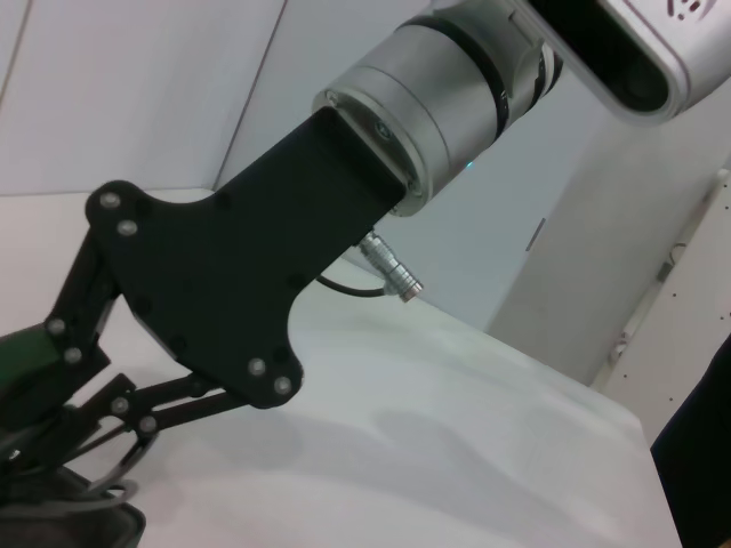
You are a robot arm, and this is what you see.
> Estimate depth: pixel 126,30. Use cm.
~59.6 cm.
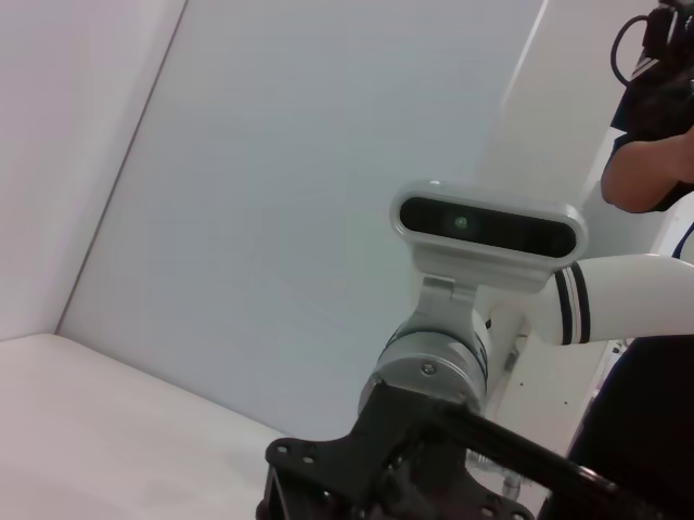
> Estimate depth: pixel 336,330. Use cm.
~77.4 cm.
